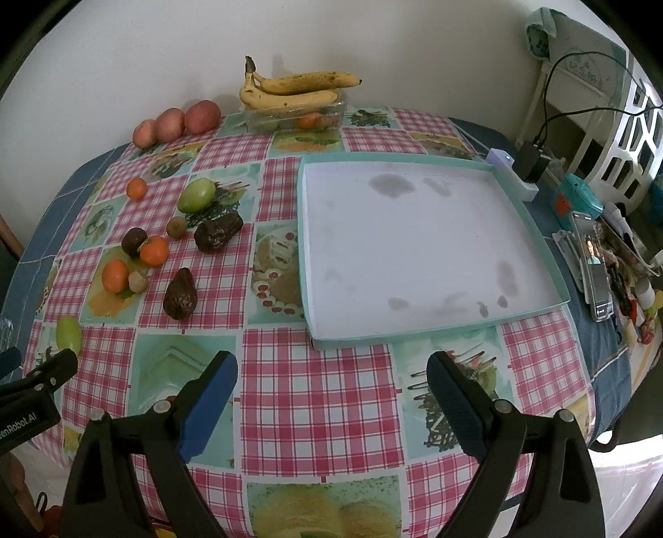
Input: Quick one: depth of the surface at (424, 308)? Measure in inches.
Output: 8.7
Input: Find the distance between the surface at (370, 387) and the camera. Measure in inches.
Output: 7.4
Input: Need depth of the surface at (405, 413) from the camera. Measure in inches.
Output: 6.9
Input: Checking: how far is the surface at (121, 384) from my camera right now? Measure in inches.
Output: 6.8
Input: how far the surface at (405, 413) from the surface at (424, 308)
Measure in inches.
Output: 3.8
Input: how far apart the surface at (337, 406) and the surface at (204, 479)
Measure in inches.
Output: 5.1
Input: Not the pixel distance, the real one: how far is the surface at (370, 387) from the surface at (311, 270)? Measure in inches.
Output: 4.6
